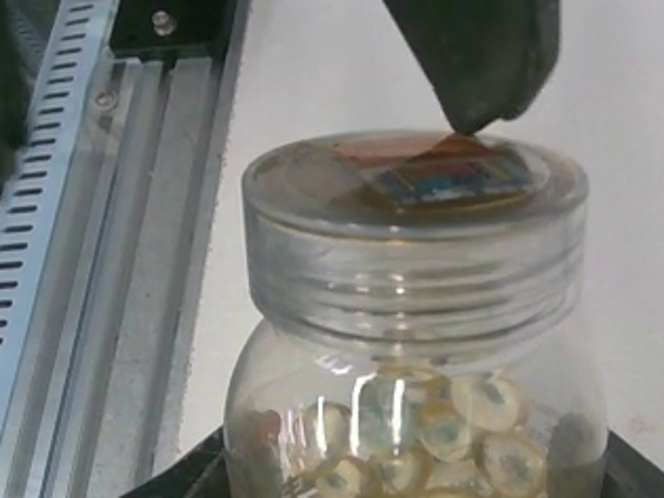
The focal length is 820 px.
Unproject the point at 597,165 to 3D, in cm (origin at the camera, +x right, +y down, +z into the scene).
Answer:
(12.7, -4.0, 38.6)

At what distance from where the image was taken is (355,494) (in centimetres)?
9.3

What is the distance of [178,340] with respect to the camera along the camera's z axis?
0.40m

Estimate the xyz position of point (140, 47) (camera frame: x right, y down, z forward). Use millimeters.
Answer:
(-107, -113, 493)

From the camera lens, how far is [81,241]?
442mm

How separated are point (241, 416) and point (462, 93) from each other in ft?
0.17

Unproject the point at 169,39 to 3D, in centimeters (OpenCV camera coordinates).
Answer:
(-9.0, -11.7, 49.0)

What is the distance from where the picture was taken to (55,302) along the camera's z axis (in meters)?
0.43

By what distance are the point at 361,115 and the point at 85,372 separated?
0.19 metres

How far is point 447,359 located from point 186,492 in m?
0.04

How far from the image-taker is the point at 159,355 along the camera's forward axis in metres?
0.40

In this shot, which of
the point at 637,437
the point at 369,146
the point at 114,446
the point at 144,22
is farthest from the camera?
the point at 144,22

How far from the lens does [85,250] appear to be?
17.26 inches

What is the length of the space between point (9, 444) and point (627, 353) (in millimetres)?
284

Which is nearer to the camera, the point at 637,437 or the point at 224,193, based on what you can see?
the point at 637,437

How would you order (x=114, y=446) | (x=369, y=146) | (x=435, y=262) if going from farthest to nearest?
(x=114, y=446)
(x=369, y=146)
(x=435, y=262)

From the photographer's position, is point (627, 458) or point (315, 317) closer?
point (315, 317)

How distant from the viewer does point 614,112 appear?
15.69 inches

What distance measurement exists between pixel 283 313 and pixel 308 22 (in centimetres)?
40.7

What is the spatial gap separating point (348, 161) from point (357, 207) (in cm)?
1.3

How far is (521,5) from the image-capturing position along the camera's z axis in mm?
99

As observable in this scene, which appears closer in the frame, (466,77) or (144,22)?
(466,77)

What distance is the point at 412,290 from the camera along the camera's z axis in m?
0.08
